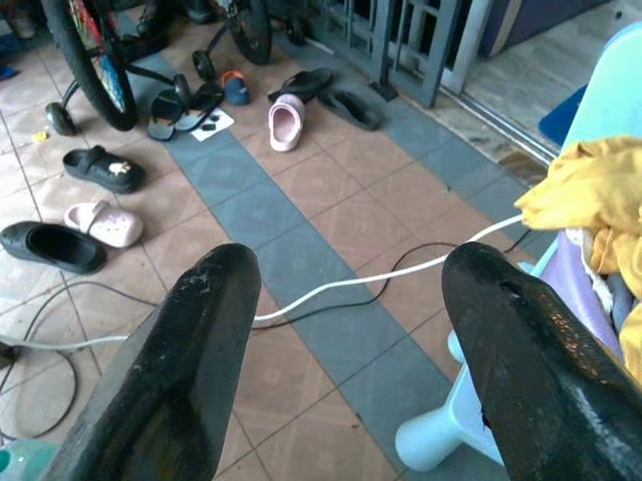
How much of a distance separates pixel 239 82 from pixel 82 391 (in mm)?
943

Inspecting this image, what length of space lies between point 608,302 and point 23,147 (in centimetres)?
146.7

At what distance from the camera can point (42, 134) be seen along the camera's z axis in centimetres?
123.4

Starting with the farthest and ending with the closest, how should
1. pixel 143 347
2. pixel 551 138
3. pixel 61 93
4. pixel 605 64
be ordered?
pixel 61 93, pixel 551 138, pixel 605 64, pixel 143 347

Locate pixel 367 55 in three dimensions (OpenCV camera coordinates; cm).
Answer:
(14.3, -59.4, 131.9)

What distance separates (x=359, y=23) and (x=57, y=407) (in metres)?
1.291

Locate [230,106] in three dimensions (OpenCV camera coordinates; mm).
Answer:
(-295, -419, 1292)

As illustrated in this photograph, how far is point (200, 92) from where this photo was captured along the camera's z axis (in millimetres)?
1294

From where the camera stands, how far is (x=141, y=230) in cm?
103.0

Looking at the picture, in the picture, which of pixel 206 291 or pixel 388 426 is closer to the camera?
pixel 206 291

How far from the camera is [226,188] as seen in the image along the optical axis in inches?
43.57

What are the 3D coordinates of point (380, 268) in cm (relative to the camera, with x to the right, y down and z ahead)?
(13.5, 7.0, 96.6)

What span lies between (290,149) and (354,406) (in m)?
0.715

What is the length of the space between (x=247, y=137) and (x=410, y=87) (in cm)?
52.4

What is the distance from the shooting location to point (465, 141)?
1178mm

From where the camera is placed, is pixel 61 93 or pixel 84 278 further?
pixel 61 93

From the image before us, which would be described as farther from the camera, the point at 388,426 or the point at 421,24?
the point at 421,24

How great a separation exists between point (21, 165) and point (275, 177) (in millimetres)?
736

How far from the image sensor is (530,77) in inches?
51.26

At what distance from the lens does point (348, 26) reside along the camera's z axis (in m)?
1.310

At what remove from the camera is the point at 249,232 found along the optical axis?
1.027 metres

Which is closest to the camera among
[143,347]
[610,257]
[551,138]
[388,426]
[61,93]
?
[143,347]

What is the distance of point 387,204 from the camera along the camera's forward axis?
106.4 cm
